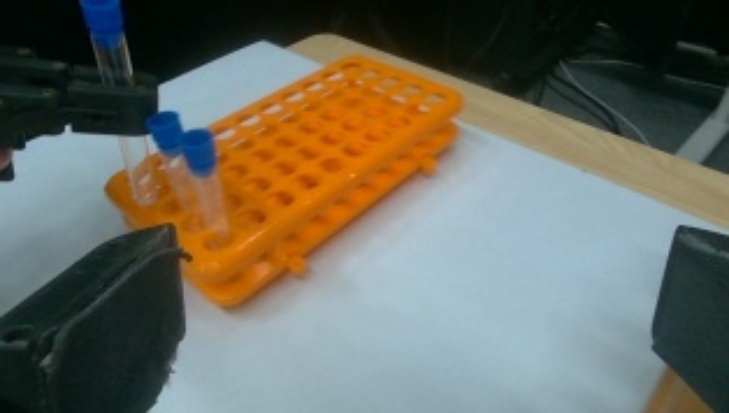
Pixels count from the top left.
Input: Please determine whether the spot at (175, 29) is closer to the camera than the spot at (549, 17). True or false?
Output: True
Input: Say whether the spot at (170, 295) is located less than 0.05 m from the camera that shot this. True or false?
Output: False
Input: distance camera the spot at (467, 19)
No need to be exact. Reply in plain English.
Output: The camera's distance to the spot at (467, 19) comes out to 1.5 m.
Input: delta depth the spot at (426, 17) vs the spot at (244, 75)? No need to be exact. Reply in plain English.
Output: Behind the spot at (244, 75), at a greater camera distance, sits the spot at (426, 17), by 1.0 m.
